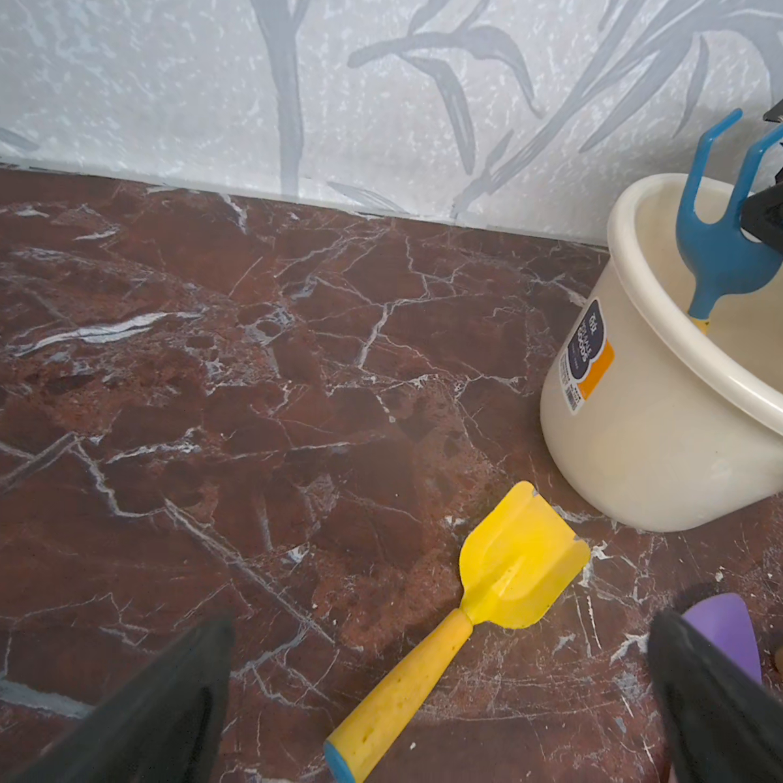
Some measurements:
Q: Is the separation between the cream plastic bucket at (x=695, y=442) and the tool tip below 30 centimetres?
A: yes
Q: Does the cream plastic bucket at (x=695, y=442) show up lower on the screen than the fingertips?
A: no
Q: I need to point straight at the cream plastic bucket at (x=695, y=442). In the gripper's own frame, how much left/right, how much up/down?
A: right 14.6 centimetres, then down 4.8 centimetres
